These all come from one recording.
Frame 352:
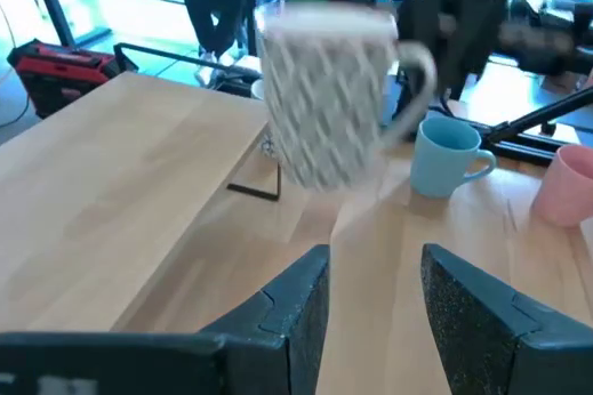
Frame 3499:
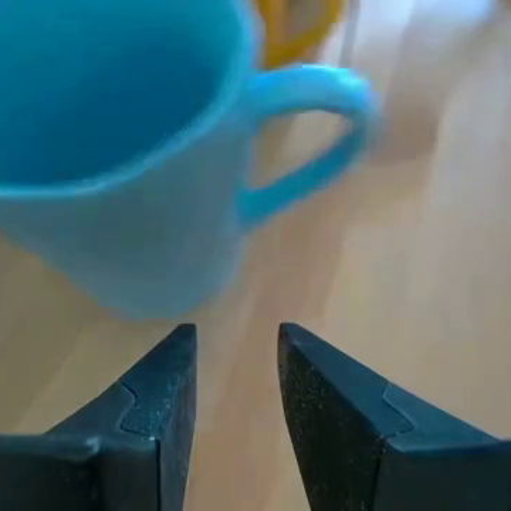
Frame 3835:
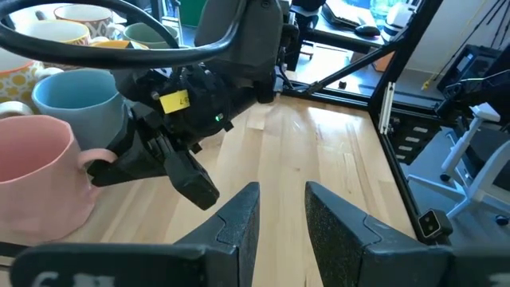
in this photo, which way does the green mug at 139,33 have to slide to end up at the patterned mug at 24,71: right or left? left
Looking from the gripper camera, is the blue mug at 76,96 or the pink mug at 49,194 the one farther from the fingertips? the blue mug
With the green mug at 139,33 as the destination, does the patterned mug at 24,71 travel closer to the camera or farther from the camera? farther
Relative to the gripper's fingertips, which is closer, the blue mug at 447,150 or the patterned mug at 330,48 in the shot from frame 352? the patterned mug
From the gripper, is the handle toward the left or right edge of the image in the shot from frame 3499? right
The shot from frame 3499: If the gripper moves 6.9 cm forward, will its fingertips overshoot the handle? yes
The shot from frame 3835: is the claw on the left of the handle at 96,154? no
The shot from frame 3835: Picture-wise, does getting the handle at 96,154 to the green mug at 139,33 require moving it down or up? up
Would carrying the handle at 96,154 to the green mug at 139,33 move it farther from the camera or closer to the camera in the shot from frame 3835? farther
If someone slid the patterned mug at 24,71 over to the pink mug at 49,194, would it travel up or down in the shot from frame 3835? down
